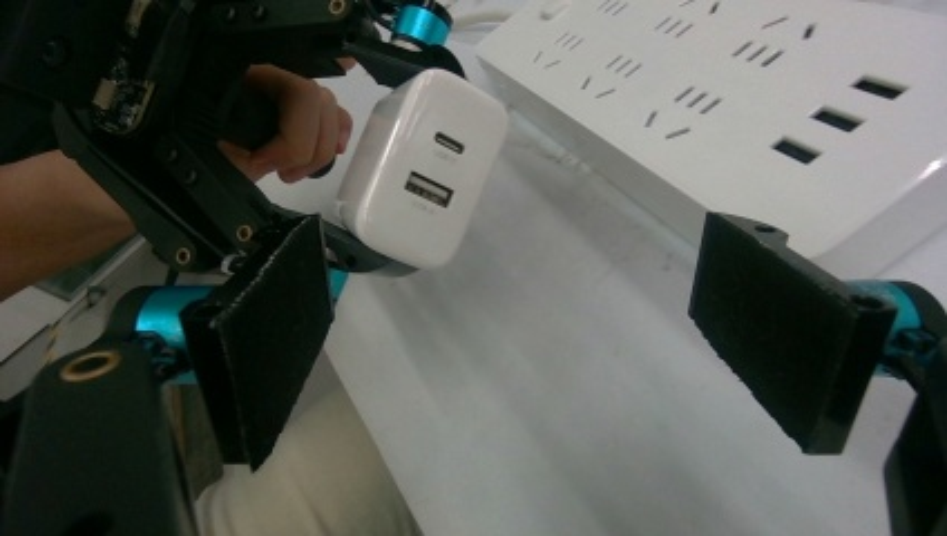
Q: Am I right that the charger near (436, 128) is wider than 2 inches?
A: no
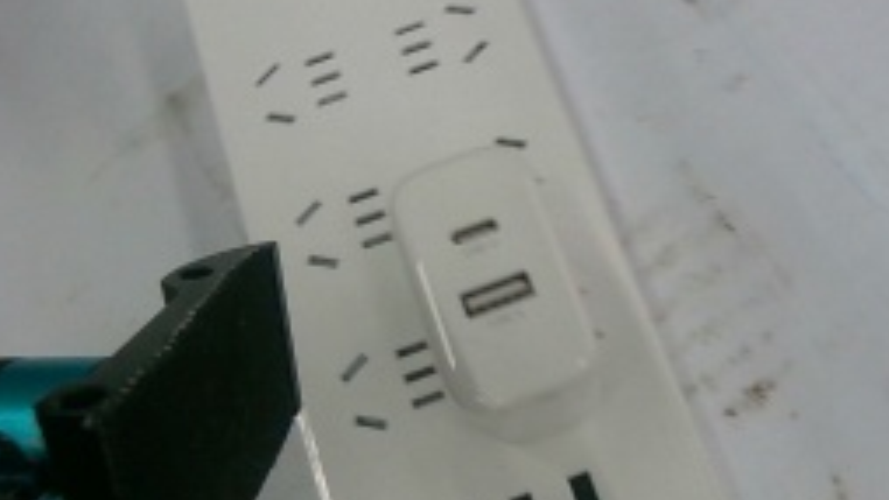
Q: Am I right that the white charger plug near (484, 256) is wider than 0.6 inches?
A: yes
